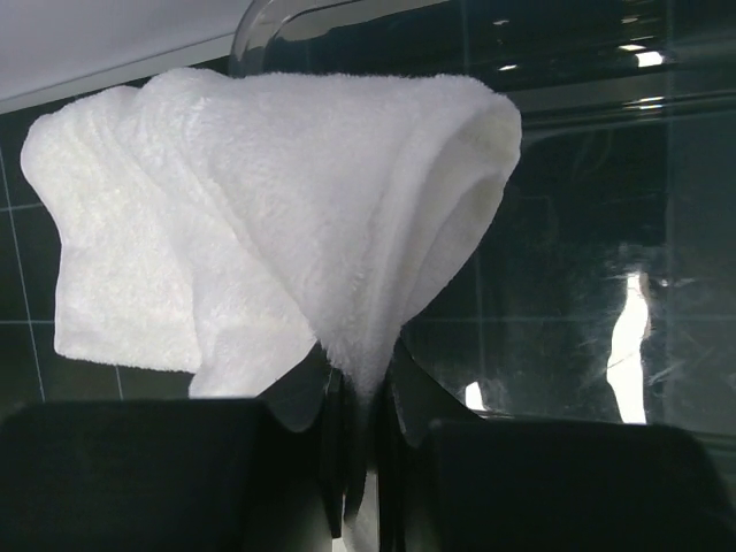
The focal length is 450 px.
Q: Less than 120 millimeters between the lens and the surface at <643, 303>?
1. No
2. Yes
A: 1
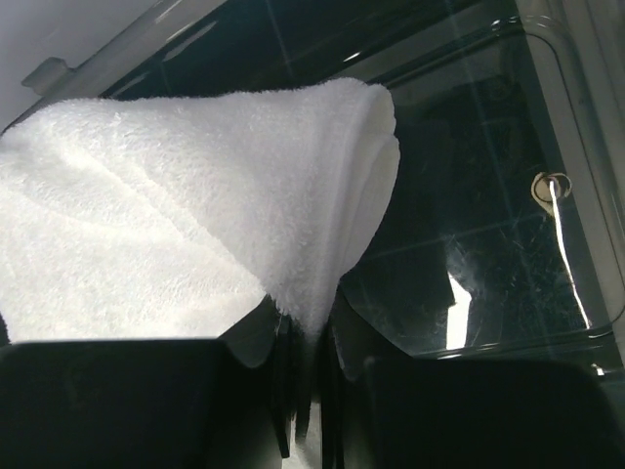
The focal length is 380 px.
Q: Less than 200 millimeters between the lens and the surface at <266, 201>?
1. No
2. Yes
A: 2
